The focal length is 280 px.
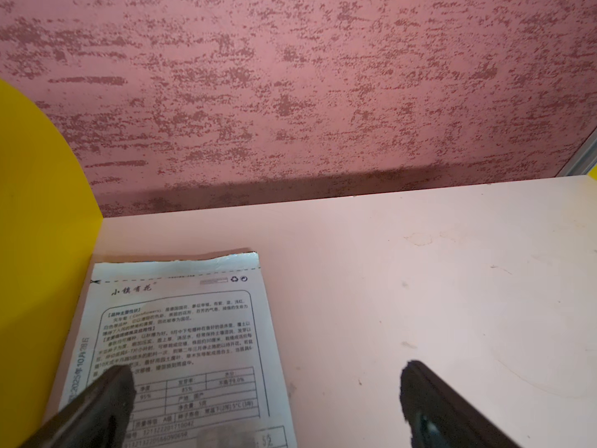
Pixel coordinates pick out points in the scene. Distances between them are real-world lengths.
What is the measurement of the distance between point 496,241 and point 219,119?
0.281m

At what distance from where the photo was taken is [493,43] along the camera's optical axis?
377 mm

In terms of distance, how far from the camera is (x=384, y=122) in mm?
394

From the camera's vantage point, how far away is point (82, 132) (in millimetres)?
263

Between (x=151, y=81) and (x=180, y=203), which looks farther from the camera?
(x=180, y=203)

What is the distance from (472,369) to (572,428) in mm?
43

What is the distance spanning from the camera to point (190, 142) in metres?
0.312

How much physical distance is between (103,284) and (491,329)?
232mm

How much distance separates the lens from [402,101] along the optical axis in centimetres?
38.3

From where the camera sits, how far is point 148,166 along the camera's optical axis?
31.2 cm

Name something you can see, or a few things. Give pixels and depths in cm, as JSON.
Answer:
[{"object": "white seed bag", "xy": [180, 338], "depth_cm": 14.2}]

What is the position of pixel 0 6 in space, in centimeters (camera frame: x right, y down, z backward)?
(-23.1, -15.8, -18.6)

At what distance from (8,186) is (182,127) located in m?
0.214

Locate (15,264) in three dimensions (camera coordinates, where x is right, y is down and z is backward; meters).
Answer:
(-0.118, 0.016, -0.103)

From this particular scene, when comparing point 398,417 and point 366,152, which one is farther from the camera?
point 366,152

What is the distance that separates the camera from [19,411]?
99mm

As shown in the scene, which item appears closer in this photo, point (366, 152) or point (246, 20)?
point (246, 20)

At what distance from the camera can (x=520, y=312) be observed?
19.5 cm
